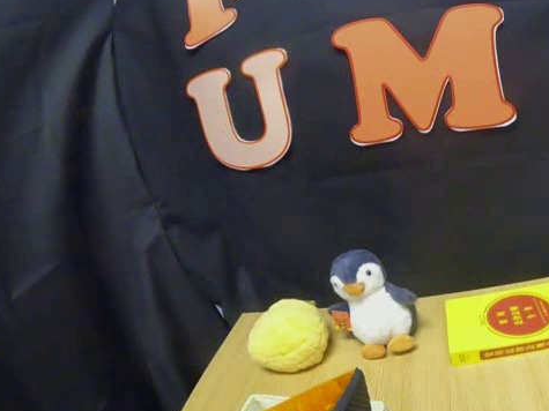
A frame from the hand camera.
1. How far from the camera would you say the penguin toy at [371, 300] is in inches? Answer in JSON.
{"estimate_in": 25.1}
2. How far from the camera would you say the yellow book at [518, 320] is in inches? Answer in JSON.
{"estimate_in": 20.5}
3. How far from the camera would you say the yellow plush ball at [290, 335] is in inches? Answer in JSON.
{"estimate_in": 26.0}
